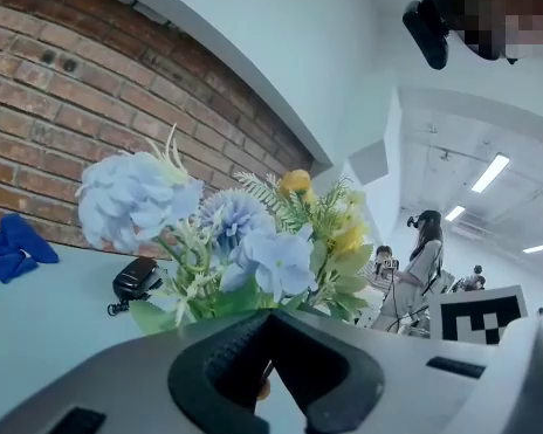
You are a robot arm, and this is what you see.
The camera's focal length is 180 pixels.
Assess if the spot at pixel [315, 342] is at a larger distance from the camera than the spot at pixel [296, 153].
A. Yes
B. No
B
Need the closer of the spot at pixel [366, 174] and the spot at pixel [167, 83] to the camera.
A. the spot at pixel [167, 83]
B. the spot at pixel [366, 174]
A
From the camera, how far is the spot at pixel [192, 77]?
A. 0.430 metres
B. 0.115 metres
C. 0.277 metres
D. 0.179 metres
A
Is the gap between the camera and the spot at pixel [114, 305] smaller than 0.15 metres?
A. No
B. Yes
A
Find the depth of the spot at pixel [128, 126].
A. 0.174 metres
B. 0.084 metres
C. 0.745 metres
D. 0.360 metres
D
